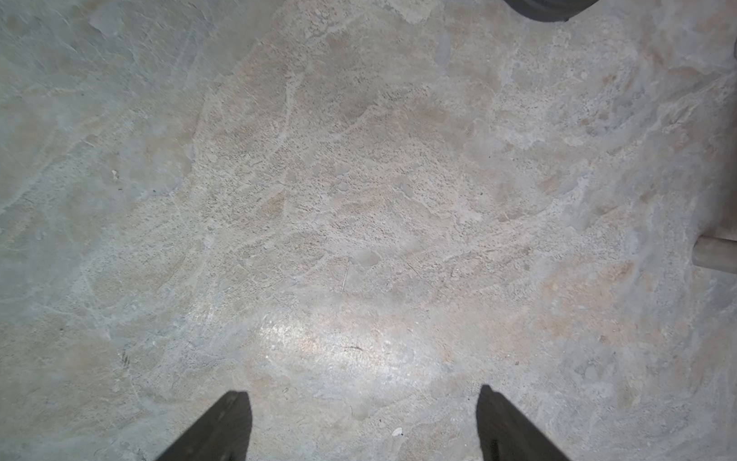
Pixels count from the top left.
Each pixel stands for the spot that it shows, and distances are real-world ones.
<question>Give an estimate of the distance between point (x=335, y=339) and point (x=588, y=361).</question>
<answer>around 23.2cm</answer>
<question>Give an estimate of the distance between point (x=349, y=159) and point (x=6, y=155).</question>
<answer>around 19.3cm</answer>
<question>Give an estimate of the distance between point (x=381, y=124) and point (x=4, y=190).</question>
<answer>around 22.3cm</answer>
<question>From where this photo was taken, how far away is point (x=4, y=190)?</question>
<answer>around 17.1cm</answer>
